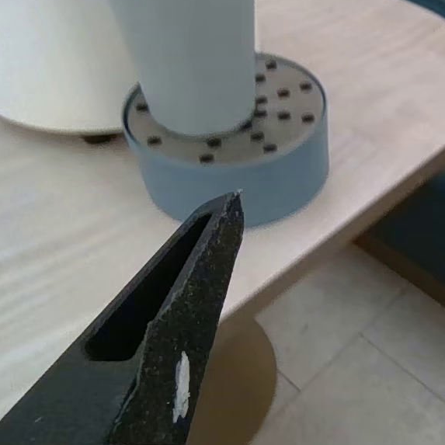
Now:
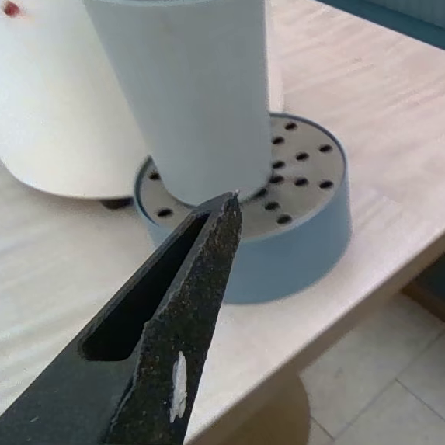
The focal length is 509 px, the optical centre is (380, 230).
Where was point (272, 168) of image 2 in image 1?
[256, 104]
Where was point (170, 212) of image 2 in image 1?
[159, 141]
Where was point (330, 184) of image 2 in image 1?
[311, 118]
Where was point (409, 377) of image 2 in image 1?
[373, 332]
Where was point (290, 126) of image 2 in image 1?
[271, 66]
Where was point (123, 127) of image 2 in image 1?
[107, 59]
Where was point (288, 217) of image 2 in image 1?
[273, 145]
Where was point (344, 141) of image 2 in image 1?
[323, 82]
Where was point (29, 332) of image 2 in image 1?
[21, 255]
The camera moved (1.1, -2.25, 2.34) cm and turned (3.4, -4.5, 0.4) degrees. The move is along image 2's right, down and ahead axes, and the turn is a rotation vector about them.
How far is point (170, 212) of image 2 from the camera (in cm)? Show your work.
Same point in image 1: (159, 141)
Lens distortion: small
Without the rotation = (159, 141) rotated by (-3.4, 4.5, -0.4) degrees = (206, 175)
Disparity in y = 175 - 212 = -37 px
Pixels from centre = 175 - 230 = -55 px
Depth = (focal length × move down - pixels from centre × move ahead) / disparity = (509 × (-2.25) - (-55) × 2.34) / (-37) = (-1145.25 - (-128.7)) / (-37) = -1016.55 / (-37) = 27.5 cm
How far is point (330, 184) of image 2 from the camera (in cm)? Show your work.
Same point in image 1: (311, 118)
Lens distortion: small
Without the rotation = (311, 118) rotated by (-3.4, 4.5, -0.4) degrees = (351, 150)
Disparity in y = 150 - 184 = -34 px
Pixels from centre = 150 - 230 = -80 px
Depth = (focal length × move down - pixels from centre × move ahead) / disparity = (509 × (-2.25) - (-80) × 2.34) / (-34) = (-1145.25 - (-187.2)) / (-34) = -958.05 / (-34) = 28.2 cm
